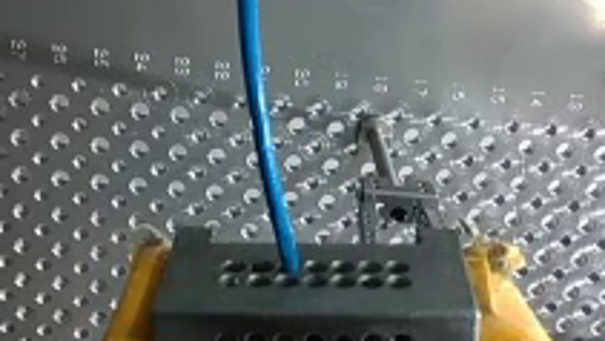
**How far away from the viewer does pixel (445, 101) sit? (in cm) Just the number.**
46.0

**Let me know the depth of the post at pixel (382, 156). (in cm) Just the number.**
44.0

**What is the distance between the camera and pixel (457, 41)? (in cm) Just the number.**
44.8

**depth from camera for pixel (118, 70)
(in cm) Just the number.**
45.4

